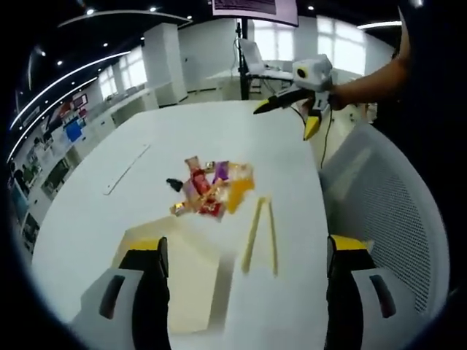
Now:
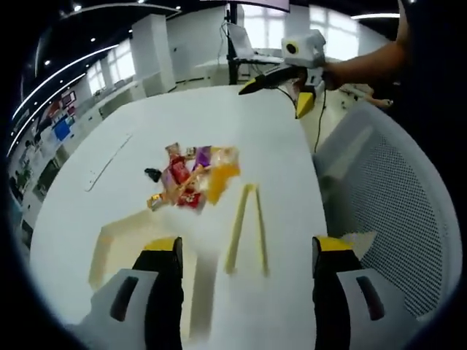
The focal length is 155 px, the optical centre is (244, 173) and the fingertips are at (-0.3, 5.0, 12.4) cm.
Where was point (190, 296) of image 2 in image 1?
[210, 294]
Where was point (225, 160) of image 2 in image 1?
[242, 175]
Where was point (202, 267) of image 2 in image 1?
[222, 268]
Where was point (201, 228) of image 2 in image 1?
[220, 234]
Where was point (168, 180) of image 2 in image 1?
[191, 191]
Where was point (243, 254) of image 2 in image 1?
[256, 258]
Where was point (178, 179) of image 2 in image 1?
[200, 190]
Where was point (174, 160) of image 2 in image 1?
[194, 173]
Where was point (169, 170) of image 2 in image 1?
[191, 182]
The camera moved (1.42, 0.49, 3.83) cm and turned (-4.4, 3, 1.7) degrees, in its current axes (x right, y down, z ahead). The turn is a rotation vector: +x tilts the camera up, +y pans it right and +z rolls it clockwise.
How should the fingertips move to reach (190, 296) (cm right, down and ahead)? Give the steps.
Same point in image 1: (210, 294)
Lens distortion: too large to triangulate
Depth ≈ 14.0 cm
Right of the camera ≈ -6.9 cm
Down from the camera ≈ 15.7 cm
From the fingertips = (right, down, depth) - fingertips = (-6.9, 15.7, 14.0) - (-0.3, 5.0, 12.4) = (-6.6, 10.7, 1.6) cm
Is that point where the fingertips would close? no
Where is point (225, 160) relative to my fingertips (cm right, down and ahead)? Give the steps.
Same point in image 1: (242, 175)
Lens distortion: small
Corrected for the turn = (242, 175) rotated by (4.4, -3, -1.7) degrees = (234, 163)
Disparity in x = 234 - 225 = 9 px, too small to triangulate
Depth ≈ 28.9 cm
Right of the camera = (x - centre x) · depth / focal length = (225 - 244) · 28.9 / 155 = -3.5 cm
Down from the camera = (y - centre y) · depth / focal length = (160 - 173) · 28.9 / 155 = -2.4 cm
From the fingertips = (right, down, depth) - fingertips = (-3.5, -2.4, 28.9) - (-0.3, 5.0, 12.4) = (-3.2, -7.4, 16.5) cm
Is that point where the fingertips would close? no
